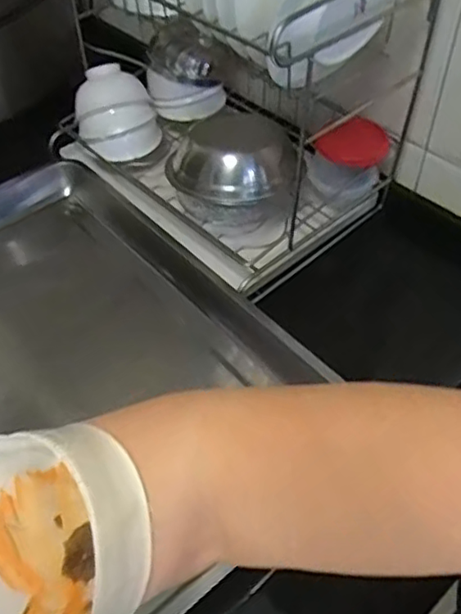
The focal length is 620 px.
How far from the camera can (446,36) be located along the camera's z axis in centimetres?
68.0

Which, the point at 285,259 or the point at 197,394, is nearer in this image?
the point at 197,394

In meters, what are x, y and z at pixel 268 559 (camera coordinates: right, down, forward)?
(0.014, 0.096, 0.243)

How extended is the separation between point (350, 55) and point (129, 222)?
1.325 ft

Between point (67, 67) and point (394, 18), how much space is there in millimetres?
640

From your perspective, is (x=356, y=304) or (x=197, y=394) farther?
(x=356, y=304)

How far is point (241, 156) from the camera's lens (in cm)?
77.0

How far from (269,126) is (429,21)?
8.14 inches

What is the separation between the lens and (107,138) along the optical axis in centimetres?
84.0

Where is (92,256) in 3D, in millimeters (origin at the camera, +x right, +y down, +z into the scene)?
(-200, -73, 897)

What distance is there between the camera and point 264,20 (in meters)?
0.554

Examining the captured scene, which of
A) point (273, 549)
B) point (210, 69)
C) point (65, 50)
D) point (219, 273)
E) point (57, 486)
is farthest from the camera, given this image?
point (65, 50)

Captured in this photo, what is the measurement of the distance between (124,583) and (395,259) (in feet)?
2.360

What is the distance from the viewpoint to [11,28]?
892 millimetres

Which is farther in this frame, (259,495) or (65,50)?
(65,50)

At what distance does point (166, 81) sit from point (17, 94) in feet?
1.036

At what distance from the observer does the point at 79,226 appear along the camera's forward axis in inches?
35.22

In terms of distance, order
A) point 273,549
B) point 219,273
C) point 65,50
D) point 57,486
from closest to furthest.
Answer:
point 57,486
point 273,549
point 219,273
point 65,50

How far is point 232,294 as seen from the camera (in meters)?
0.727

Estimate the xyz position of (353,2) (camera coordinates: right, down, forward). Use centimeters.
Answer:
(11.4, -28.3, 57.7)

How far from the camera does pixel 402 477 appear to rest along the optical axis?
0.223 meters

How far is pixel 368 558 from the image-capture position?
23.7cm

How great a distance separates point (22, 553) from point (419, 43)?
0.665 metres
